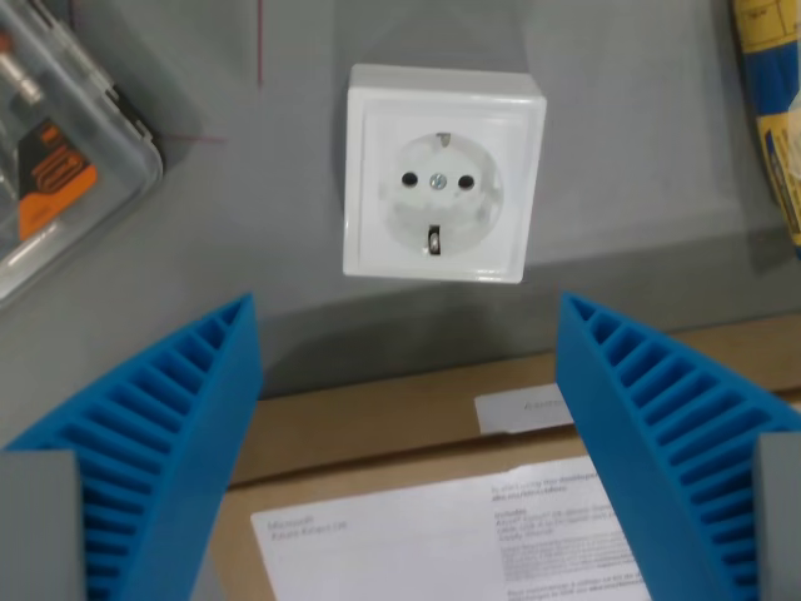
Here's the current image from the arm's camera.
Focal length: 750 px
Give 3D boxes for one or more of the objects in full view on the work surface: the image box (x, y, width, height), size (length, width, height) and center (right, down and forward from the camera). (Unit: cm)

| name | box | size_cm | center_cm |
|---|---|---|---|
| white power socket | [344, 65, 202, 218] | [6.2, 6.0, 5.0] | [1.2, -4.5, 26.0] |

